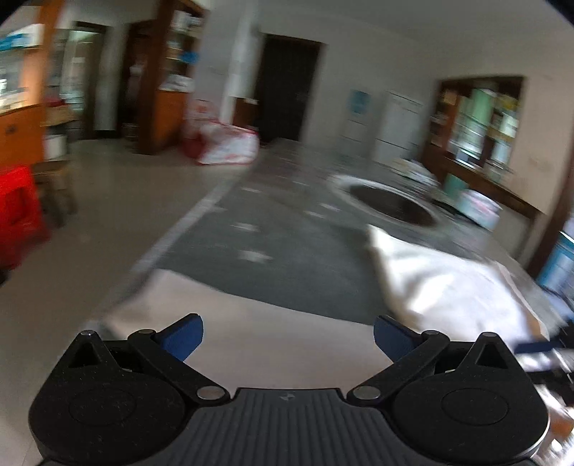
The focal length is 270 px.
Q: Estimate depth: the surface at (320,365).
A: 17.6 centimeters
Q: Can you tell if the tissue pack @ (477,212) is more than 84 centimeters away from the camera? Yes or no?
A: No
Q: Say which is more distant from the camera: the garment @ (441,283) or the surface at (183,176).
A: The surface at (183,176)
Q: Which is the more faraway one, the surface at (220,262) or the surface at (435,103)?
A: The surface at (435,103)
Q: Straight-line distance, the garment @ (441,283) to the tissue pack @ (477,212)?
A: 49.9 centimeters
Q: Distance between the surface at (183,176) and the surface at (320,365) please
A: 263.5 centimeters
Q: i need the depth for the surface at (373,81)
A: 356.4 centimeters
